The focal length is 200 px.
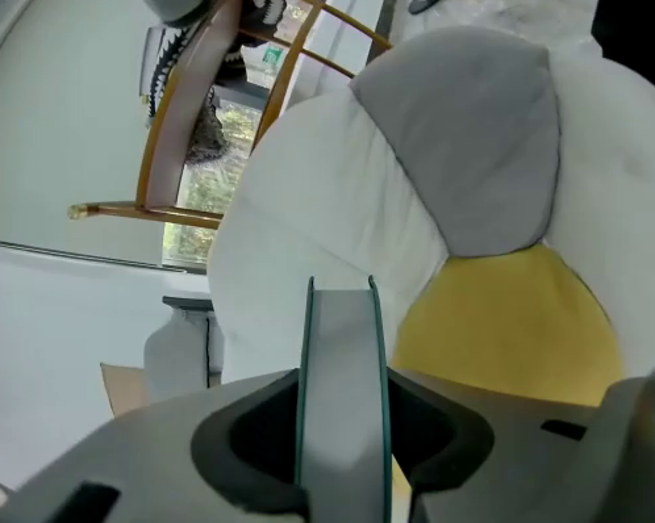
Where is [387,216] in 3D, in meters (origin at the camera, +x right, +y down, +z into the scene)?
(0.090, -0.070, 0.290)

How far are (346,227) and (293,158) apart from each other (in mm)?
139

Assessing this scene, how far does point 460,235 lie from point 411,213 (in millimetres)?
81

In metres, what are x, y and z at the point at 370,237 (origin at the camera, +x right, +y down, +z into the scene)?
(0.065, -0.038, 0.300)

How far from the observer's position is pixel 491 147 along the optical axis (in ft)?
0.566

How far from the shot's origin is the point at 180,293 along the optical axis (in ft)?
1.970

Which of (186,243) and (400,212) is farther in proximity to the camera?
(186,243)

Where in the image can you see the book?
(342, 438)

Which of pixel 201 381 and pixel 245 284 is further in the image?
pixel 201 381

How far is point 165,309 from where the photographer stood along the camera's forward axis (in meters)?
0.583

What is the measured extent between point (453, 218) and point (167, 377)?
958mm

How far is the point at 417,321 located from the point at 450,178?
0.220 metres

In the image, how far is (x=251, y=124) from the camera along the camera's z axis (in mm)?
691

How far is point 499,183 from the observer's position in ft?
0.602

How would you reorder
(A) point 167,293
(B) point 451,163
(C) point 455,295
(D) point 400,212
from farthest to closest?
(A) point 167,293
(D) point 400,212
(C) point 455,295
(B) point 451,163

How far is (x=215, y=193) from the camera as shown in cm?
68.3

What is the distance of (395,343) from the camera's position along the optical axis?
316mm

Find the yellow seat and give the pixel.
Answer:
(510, 327)

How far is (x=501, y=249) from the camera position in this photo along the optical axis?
20.5 centimetres
